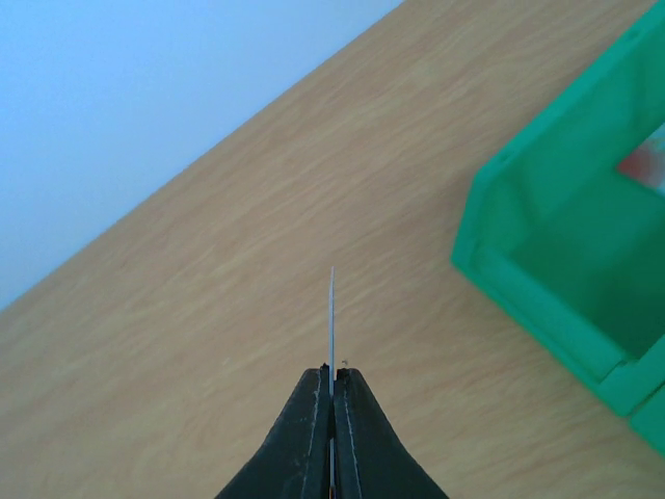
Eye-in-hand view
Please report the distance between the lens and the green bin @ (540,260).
259 mm
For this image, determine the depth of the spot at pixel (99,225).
604 mm
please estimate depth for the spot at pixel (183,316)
428 mm
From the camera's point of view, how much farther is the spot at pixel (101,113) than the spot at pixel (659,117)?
223 mm
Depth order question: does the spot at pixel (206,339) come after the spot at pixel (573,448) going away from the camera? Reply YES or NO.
YES
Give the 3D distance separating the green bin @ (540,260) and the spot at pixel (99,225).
591 mm
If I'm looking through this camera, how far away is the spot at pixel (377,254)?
330 mm
